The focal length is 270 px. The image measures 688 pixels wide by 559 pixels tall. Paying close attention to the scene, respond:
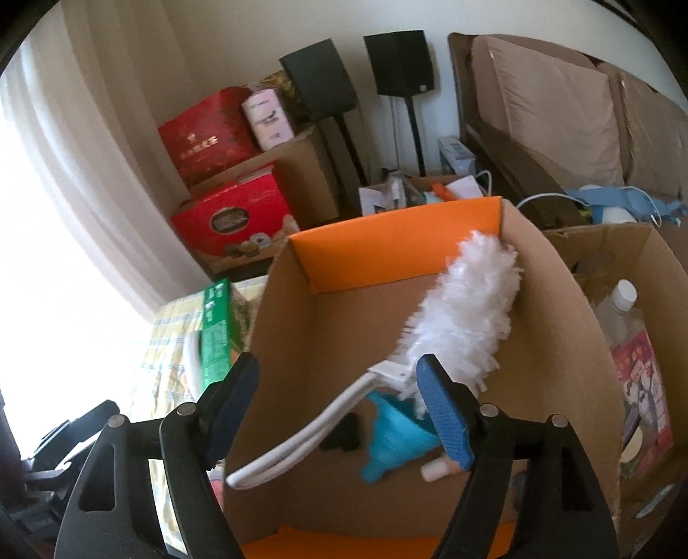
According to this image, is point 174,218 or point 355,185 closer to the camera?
point 174,218

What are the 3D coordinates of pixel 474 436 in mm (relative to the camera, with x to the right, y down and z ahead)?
(40, 44, 61)

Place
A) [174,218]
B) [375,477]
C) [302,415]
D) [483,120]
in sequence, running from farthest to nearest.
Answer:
[483,120], [174,218], [302,415], [375,477]

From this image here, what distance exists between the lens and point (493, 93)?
0.54m

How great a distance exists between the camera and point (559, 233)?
211mm

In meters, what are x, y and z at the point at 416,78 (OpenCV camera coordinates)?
(0.233, -0.609, 0.575)

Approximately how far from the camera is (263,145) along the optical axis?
2.006 ft

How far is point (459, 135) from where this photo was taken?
80.1 cm

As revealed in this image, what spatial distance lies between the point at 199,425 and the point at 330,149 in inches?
34.75

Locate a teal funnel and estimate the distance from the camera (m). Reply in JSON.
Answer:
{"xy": [395, 434], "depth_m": 0.159}

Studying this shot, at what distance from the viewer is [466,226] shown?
0.805 ft

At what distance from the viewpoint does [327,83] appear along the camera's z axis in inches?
21.13

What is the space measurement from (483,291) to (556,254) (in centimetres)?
7.4

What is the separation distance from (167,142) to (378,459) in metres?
0.77

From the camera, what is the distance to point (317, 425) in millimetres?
152

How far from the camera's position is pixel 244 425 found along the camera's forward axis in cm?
16.1

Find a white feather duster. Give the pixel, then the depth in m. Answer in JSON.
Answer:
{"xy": [464, 309], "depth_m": 0.170}

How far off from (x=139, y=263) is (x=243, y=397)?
546 mm

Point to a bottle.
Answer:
(619, 305)

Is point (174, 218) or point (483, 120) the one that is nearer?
point (174, 218)
